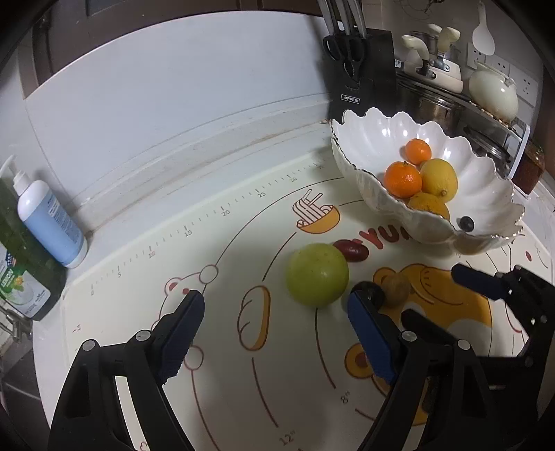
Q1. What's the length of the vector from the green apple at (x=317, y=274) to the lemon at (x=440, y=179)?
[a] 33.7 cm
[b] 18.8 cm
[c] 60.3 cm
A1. b

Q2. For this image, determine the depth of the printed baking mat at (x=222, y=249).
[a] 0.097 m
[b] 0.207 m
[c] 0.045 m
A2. b

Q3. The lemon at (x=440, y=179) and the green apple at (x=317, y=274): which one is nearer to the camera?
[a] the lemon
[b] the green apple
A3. b

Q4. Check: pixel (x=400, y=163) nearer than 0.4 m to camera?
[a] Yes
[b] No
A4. a

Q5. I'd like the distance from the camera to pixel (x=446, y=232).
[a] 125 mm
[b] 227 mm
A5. a

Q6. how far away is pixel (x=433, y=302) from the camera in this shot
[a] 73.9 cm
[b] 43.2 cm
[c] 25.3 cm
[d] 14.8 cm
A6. d

